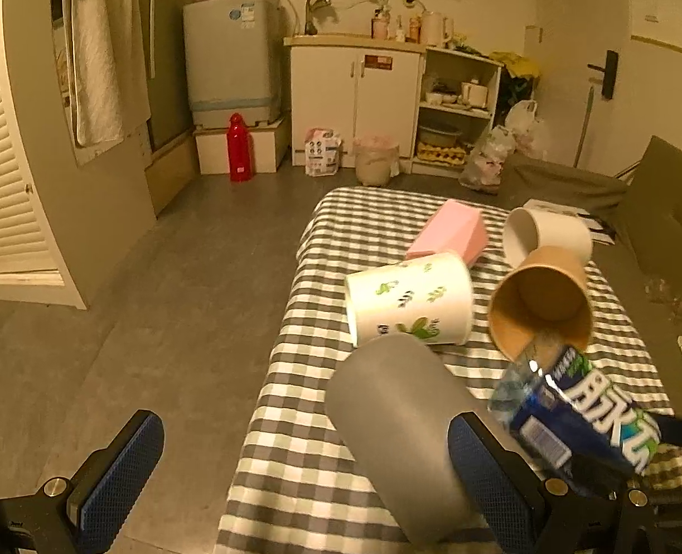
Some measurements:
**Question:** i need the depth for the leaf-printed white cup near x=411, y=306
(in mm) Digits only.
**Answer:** 221

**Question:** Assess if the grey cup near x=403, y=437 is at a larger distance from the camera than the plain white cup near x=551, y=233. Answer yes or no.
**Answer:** No.

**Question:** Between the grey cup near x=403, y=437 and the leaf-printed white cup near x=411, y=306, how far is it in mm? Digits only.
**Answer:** 100

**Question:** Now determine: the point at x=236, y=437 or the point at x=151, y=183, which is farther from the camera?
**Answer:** point at x=151, y=183

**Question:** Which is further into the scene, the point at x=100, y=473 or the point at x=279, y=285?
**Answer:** point at x=279, y=285

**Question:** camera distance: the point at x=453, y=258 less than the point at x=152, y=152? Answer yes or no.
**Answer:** Yes.

